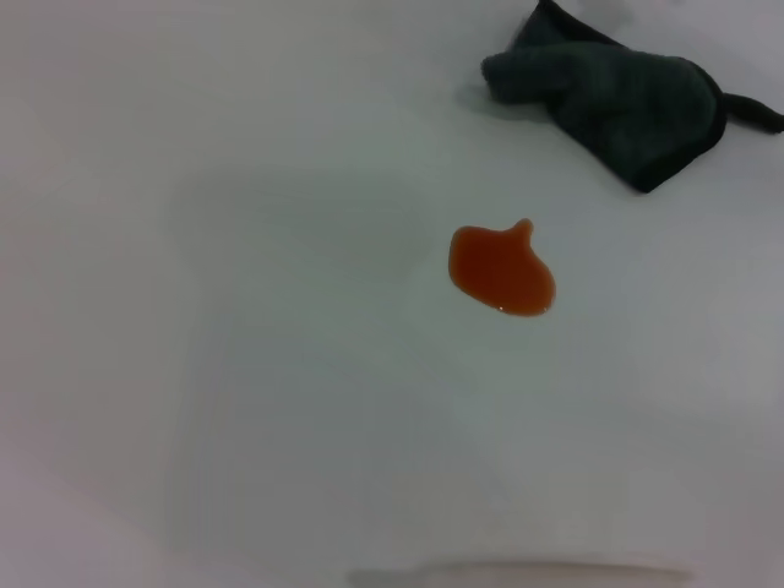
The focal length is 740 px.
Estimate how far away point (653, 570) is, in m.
0.254
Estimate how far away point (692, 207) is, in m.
0.362
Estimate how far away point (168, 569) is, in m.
0.210
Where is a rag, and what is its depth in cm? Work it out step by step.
Location: (613, 92)
Opposite edges: (597, 157), (657, 55)
Apparent span = sqrt((657 - 597)**2 + (157 - 55)**2) = 118 px
Real span ~ 5.8 cm
Depth = focal length * real span / apparent span = 740 * 5.8 / 118 = 36.4 cm
